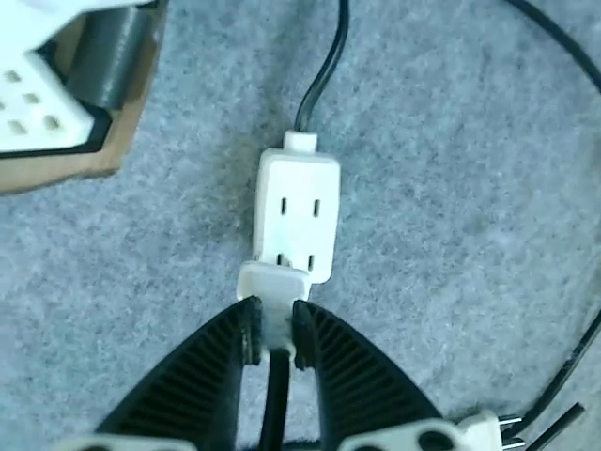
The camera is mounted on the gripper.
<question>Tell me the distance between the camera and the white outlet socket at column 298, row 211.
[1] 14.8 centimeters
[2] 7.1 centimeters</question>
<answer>[1] 14.8 centimeters</answer>
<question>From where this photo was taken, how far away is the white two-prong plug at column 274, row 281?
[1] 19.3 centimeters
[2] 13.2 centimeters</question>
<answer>[2] 13.2 centimeters</answer>
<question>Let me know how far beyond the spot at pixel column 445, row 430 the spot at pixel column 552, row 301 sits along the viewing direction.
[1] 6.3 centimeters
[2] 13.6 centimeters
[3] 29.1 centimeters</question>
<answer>[2] 13.6 centimeters</answer>
